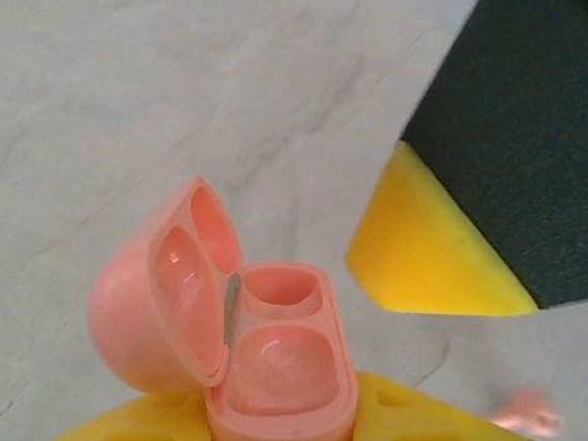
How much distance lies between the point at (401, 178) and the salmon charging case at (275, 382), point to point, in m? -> 0.038 meters
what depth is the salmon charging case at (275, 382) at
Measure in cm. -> 7.9 centimeters
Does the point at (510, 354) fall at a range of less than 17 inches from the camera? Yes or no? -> Yes
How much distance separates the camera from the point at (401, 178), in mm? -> 88 millimeters
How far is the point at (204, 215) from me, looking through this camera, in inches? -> 4.2 inches
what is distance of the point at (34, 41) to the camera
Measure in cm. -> 29.9 centimeters
